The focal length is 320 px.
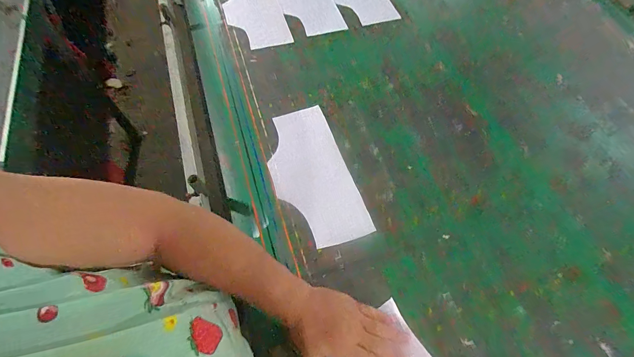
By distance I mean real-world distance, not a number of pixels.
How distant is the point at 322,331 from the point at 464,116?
57.5cm

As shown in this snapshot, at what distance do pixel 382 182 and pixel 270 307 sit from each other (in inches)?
13.07

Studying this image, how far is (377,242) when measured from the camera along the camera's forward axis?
58.0 centimetres

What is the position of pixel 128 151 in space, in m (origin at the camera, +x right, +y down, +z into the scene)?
(-1.034, -0.150, 1.748)

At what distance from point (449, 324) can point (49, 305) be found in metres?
0.521

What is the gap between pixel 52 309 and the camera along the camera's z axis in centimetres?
22.7

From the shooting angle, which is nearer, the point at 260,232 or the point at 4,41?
the point at 260,232

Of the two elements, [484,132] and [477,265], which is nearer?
[477,265]

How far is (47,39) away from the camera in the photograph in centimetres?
124.1

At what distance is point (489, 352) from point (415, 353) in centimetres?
11.8

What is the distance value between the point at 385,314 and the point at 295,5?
96.6cm

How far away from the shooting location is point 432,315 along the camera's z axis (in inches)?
20.68

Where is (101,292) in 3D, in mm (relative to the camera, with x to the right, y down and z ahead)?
(-186, 99, 275)

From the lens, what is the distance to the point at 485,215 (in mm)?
631

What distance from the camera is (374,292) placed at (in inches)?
21.21

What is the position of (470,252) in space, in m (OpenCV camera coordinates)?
(0.279, 0.134, 0.579)

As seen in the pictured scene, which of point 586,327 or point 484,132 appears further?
point 484,132

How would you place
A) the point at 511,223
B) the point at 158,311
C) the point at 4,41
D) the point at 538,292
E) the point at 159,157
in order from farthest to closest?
the point at 159,157
the point at 4,41
the point at 511,223
the point at 538,292
the point at 158,311

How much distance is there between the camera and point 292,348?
0.470 m

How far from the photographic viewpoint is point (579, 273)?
57.7 centimetres

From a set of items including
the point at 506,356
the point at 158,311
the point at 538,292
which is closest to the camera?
the point at 158,311

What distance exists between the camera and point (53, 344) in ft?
0.717
